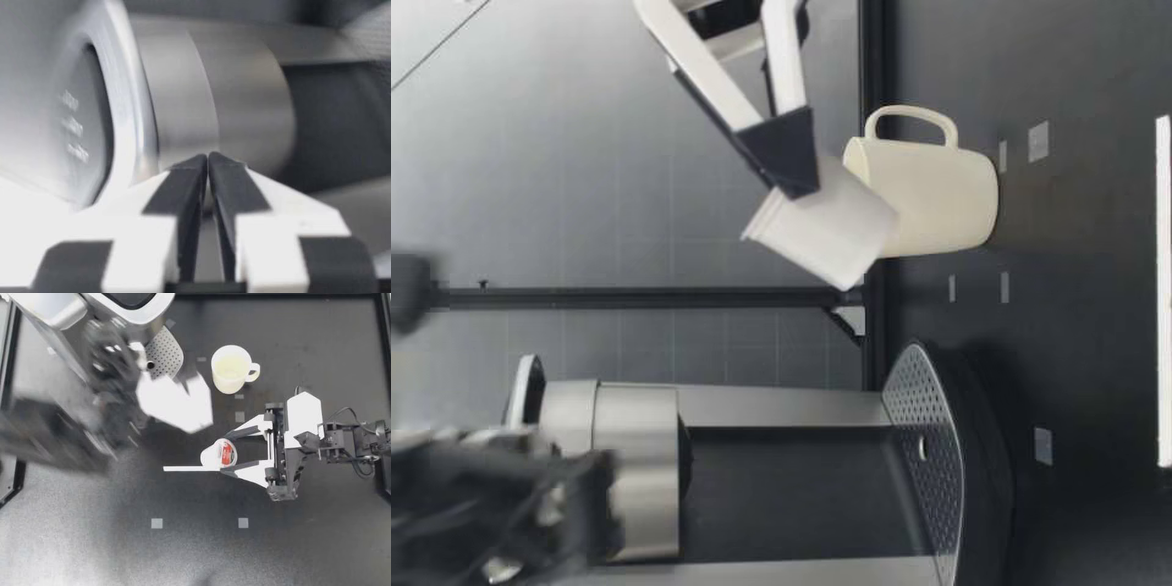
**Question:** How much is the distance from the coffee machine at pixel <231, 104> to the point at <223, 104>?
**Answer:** distance from the coffee machine at pixel <231, 104> to the point at <223, 104> is roughly 4 mm

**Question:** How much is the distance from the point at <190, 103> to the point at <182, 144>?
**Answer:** distance from the point at <190, 103> to the point at <182, 144> is roughly 19 mm

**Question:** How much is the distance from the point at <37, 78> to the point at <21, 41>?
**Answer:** distance from the point at <37, 78> to the point at <21, 41> is roughly 38 mm

